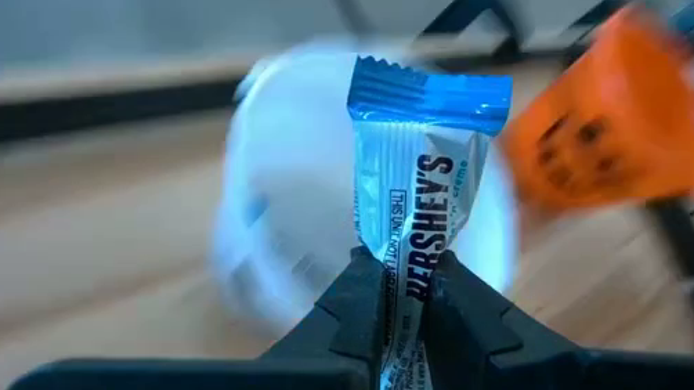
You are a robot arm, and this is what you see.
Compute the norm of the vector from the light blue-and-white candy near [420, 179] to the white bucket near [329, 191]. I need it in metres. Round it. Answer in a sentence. The distance is about 0.21 m.
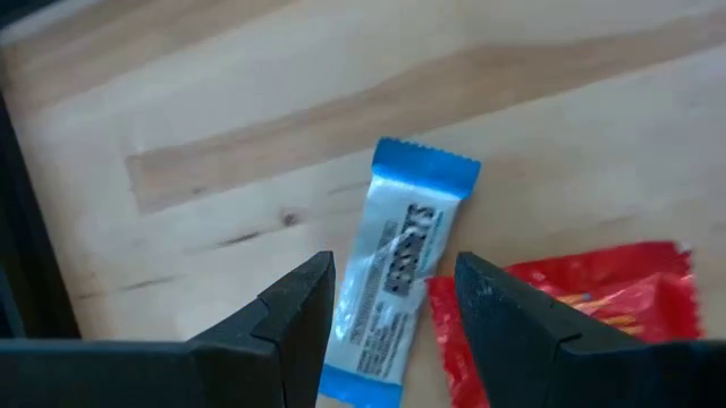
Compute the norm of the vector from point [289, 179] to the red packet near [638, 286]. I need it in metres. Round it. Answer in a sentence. The distance is about 0.12 m.
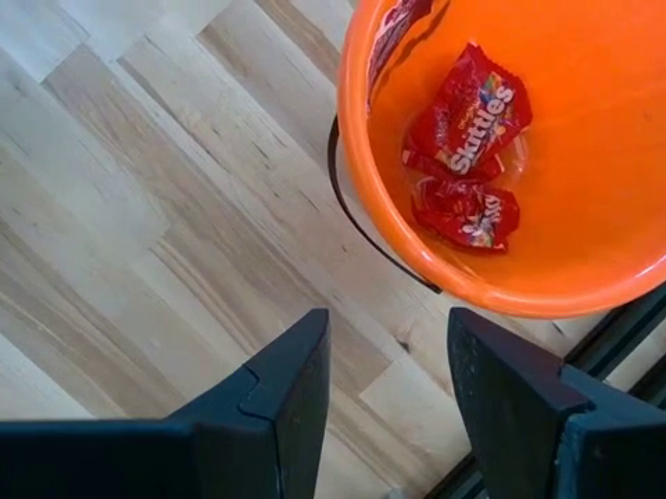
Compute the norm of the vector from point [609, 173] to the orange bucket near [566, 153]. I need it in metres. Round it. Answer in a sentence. The distance is about 0.04 m.
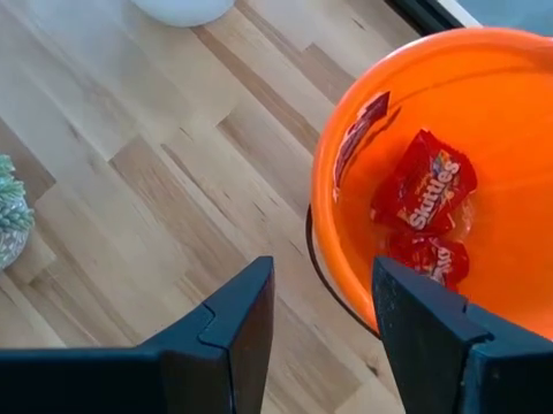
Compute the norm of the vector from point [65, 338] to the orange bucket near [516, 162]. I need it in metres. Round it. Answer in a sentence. The distance is about 0.38 m.
